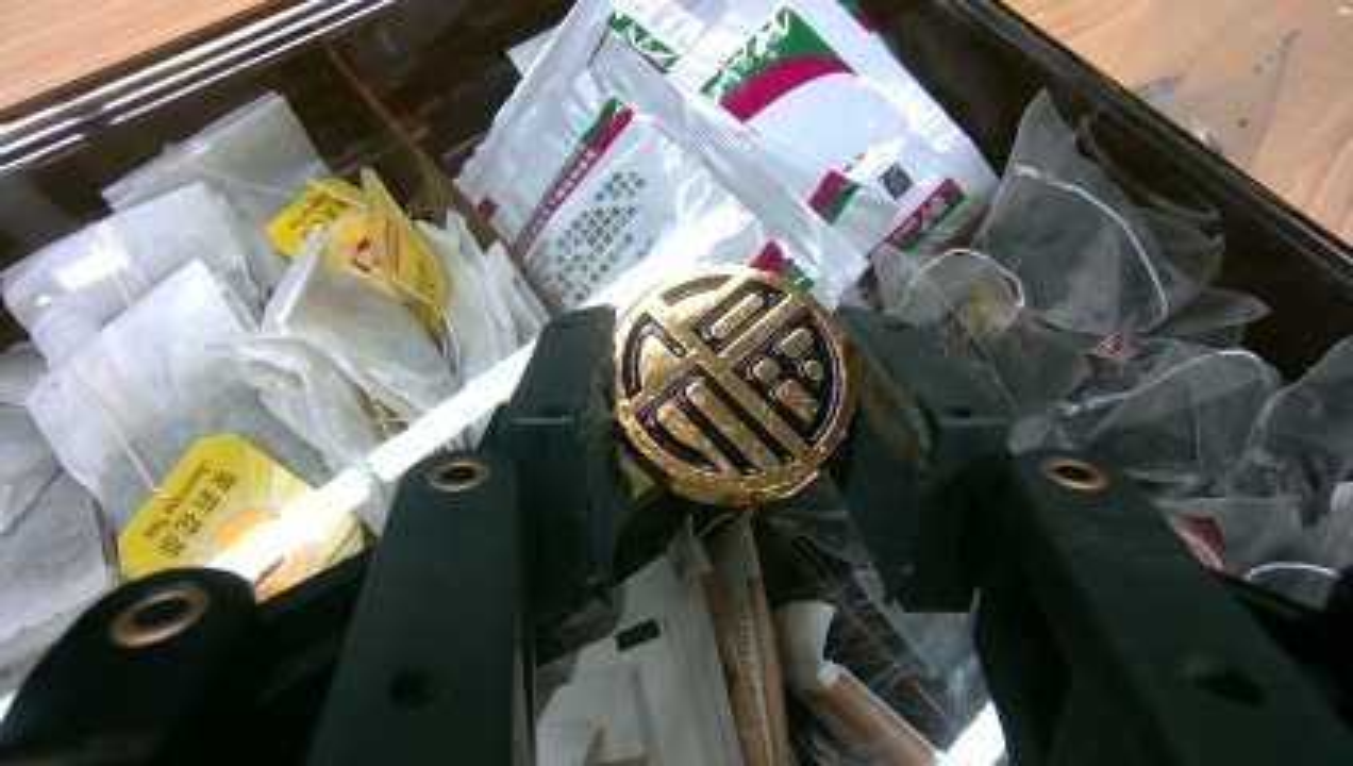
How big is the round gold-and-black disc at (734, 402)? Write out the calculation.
Real size ≈ 3.4 cm
Opposite edges: (712, 269), (751, 502)
Apparent size = √((751 − 712)² + (502 − 269)²) = 236 px
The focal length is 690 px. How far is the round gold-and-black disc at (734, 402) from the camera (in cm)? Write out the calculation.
Depth = focal length × real size / apparent size = 690 × 3.4 / 236 = 9.9 cm
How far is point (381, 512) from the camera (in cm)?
11.2
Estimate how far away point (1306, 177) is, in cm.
24.0
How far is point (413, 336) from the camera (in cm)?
12.9
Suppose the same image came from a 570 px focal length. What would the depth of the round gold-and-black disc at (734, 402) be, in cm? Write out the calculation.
Depth = focal length × real size / apparent size = 570 × 3.4 / 236 = 8.2 cm
